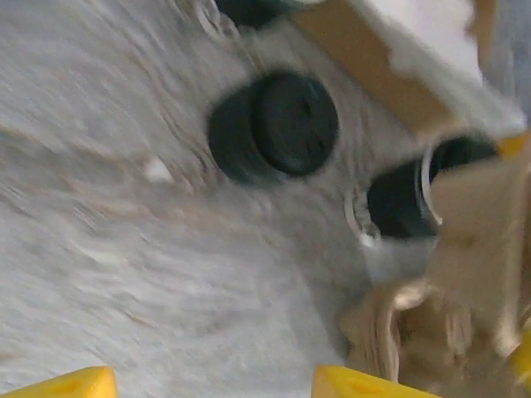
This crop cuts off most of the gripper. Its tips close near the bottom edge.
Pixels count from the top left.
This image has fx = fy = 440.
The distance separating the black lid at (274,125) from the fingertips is 24.9 centimetres.
